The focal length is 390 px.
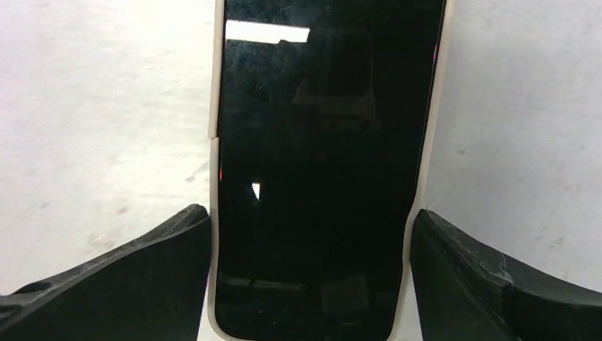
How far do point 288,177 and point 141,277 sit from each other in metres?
0.06

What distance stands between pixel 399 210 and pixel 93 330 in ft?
0.32

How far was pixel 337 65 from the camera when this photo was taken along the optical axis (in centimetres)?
12.4

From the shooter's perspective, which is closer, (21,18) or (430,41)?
(430,41)

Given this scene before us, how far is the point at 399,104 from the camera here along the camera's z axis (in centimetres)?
12.6

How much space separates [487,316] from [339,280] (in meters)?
0.07

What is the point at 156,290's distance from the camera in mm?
94

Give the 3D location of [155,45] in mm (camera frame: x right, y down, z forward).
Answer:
(-61, -52, 164)

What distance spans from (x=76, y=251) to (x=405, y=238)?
157mm

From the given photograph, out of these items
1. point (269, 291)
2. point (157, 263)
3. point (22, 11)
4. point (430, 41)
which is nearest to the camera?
point (157, 263)

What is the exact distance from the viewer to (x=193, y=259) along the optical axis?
120 mm

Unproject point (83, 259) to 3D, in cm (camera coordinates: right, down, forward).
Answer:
(-10.6, 4.3, 19.4)

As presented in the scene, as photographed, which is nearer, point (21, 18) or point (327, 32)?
point (327, 32)

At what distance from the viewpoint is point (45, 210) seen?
0.19 meters

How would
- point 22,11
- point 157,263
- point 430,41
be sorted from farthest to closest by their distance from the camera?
point 22,11 > point 430,41 > point 157,263

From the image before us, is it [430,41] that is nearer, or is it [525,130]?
[430,41]

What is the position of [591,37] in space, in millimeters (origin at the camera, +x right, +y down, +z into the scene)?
(119, -54, 152)

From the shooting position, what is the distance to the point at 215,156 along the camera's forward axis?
0.438 ft

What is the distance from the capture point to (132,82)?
0.17 m

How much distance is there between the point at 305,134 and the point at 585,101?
123 millimetres

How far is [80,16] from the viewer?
163 millimetres

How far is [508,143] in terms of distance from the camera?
165mm
